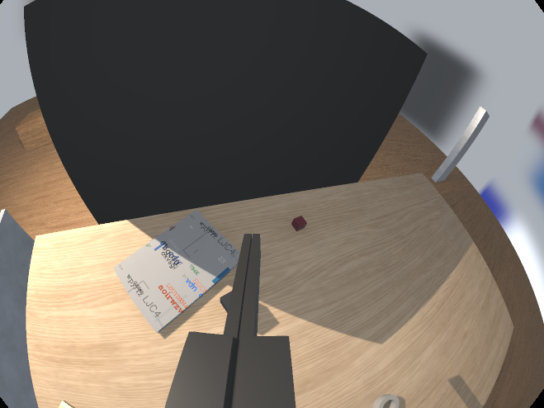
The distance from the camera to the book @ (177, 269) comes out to 324 millimeters.
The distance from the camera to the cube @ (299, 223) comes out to 433 millimeters.
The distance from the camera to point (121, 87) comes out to 378 millimeters.
